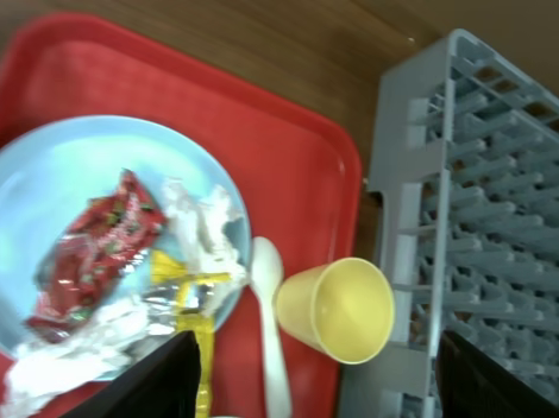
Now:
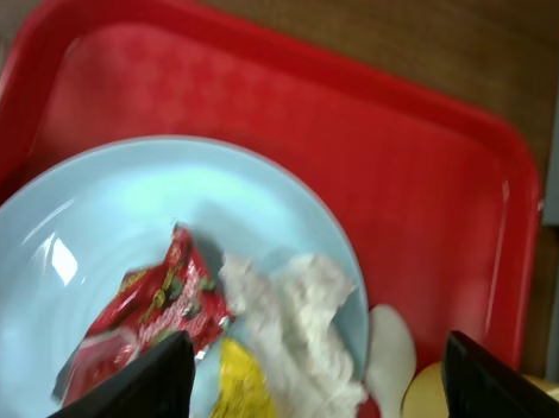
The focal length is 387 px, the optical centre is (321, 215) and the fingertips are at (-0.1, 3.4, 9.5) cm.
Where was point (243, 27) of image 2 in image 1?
[168, 52]
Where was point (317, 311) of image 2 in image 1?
[217, 217]
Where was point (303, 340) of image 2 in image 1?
[208, 233]
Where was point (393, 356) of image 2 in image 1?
[267, 266]
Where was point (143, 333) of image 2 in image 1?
[99, 240]
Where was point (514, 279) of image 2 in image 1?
[346, 224]
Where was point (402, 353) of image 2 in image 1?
[273, 262]
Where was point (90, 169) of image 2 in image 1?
[64, 131]
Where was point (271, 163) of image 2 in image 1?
[187, 136]
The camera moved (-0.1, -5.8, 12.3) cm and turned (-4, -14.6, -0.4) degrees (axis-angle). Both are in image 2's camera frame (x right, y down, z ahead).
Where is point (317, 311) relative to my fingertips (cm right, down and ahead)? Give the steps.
Match in image 1: (217, 217)
Lens distortion: small
Without the rotation = (217, 217) rotated by (4, 14.6, 0.4) degrees = (318, 190)
Shift in y = 190 − 311 = -121 px
Pixels from centre = 190 − 215 = -25 px
Depth = (focal length × move down − pixels from centre × move ahead) ÷ shift = (387 × (-5.8) − (-25) × 12.3) ÷ (-121) = (-2244.6 − (-307.5)) ÷ (-121) = -1937.1 ÷ (-121) = 16.0 cm
Right of the camera = (x − centre x) × depth ÷ focal length = (317 − 321) × 16.0 ÷ 387 = -0.2 cm
Down from the camera = (y − centre y) × depth ÷ focal length = (311 − 215) × 16.0 ÷ 387 = 4.0 cm
From the fingertips = (right, down, depth) − fingertips = (-0.2, 4.0, 16.0) − (-0.1, 3.4, 9.5) = (-0.1, 0.6, 6.5) cm
Between the fingers? no
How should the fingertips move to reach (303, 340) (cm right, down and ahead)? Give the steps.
Match in image 1: (208, 233)
Lens distortion: small
Without the rotation = (208, 233) rotated by (4, 14.6, 0.4) degrees = (310, 205)
Shift in y = 205 − 340 = -135 px
Pixels from centre = 205 − 215 = -10 px
Depth = (focal length × move down − pixels from centre × move ahead) ÷ shift = (387 × (-5.8) − (-10) × 12.3) ÷ (-135) = (-2244.6 − (-123)) ÷ (-135) = -2121.6 ÷ (-135) = 15.7 cm
Right of the camera = (x − centre x) × depth ÷ focal length = (303 − 321) × 15.7 ÷ 387 = -0.7 cm
Down from the camera = (y − centre y) × depth ÷ focal length = (340 − 215) × 15.7 ÷ 387 = 5.1 cm
From the fingertips = (right, down, depth) − fingertips = (-0.7, 5.1, 15.7) − (-0.1, 3.4, 9.5) = (-0.6, 1.7, 6.2) cm
Between the fingers? no
